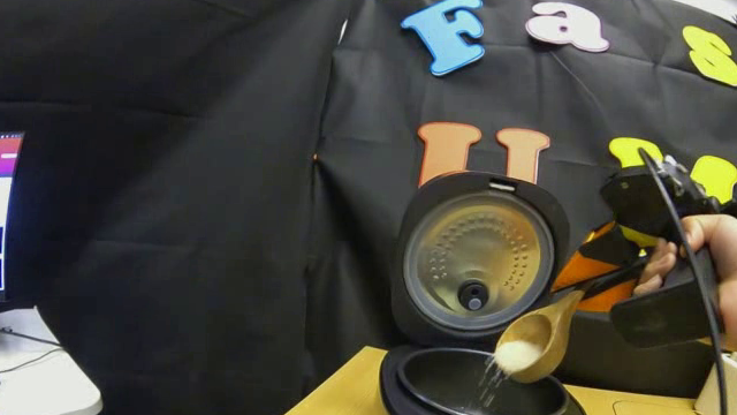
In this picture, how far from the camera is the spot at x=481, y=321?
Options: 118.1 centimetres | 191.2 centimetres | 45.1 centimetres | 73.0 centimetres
45.1 centimetres
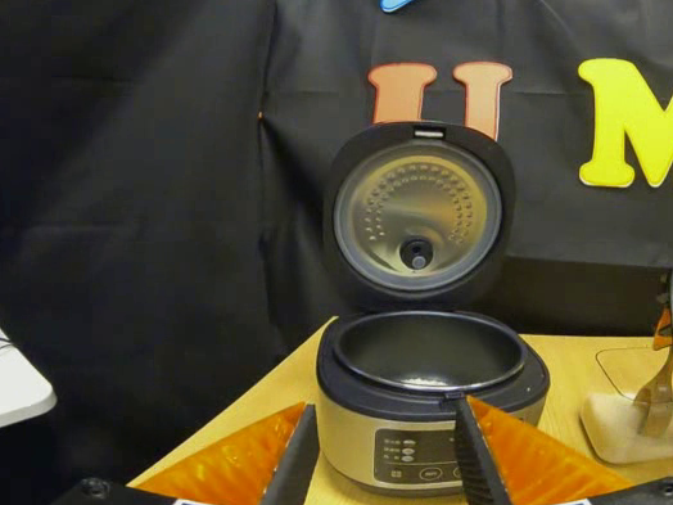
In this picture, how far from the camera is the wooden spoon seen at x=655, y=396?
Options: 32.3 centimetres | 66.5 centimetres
32.3 centimetres
